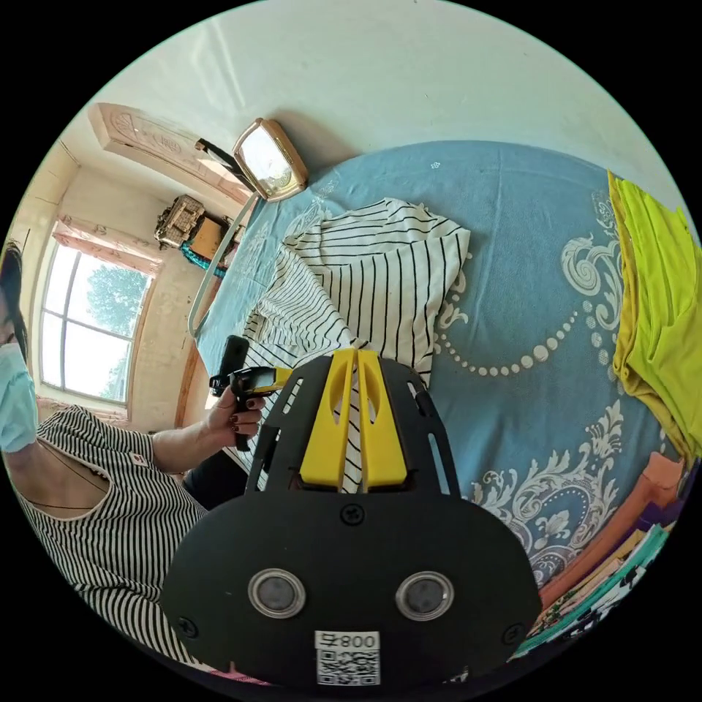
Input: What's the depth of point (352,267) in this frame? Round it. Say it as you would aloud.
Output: Fifty-one centimetres
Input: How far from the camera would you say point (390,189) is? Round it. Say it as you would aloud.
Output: Fifty centimetres
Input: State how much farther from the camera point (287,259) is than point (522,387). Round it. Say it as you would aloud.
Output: Forty-five centimetres
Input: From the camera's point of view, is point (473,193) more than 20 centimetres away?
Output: Yes
